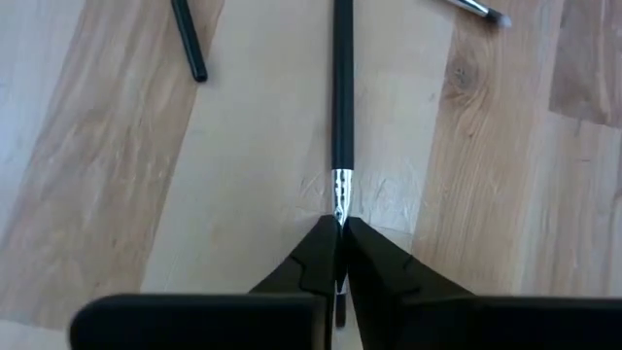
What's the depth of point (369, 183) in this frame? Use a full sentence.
From where the picture was taken, point (369, 183) is about 8.9 cm away.
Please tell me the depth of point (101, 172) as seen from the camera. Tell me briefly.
The distance from the camera to point (101, 172) is 8.6 cm.
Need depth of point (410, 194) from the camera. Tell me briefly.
The photo places point (410, 194) at a depth of 9.0 cm.
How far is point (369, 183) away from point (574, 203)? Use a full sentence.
The vector from point (369, 183) to point (574, 203) has a length of 6.3 cm.
